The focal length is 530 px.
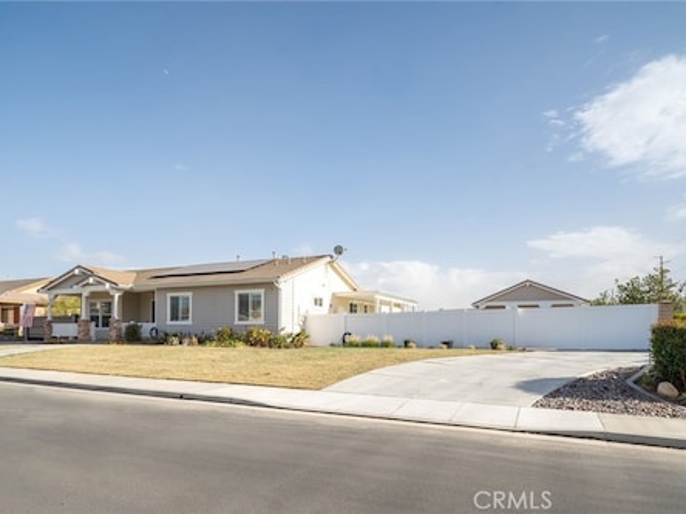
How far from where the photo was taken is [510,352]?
20.3 m

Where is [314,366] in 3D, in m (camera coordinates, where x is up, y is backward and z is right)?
(-3.29, -15.69, -0.86)

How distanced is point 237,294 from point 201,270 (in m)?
4.31

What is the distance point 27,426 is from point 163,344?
17264 millimetres

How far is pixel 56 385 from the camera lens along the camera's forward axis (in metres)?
14.0

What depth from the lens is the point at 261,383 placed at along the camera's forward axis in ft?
42.7

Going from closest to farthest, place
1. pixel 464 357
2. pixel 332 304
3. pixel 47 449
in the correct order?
pixel 47 449 → pixel 464 357 → pixel 332 304

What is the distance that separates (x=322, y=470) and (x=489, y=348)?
18711 millimetres

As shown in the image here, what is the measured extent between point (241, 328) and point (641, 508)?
2210 centimetres

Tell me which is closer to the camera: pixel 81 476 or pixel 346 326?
pixel 81 476

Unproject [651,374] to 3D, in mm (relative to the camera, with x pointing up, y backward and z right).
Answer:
(-2610, -11777, 6818)

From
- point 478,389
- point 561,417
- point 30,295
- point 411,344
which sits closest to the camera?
point 561,417

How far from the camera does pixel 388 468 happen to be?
20.8 feet

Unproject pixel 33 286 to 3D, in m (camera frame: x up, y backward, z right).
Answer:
(-2.73, -47.63, -28.45)

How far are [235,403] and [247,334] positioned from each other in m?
13.8

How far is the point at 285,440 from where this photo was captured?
7720 millimetres

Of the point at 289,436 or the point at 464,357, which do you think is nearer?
the point at 289,436

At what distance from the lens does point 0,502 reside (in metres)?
5.13

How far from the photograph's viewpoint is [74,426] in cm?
867

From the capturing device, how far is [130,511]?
491cm

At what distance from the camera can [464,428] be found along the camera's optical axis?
866 centimetres

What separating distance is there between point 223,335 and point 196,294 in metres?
3.75

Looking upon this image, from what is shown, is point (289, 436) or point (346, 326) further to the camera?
point (346, 326)
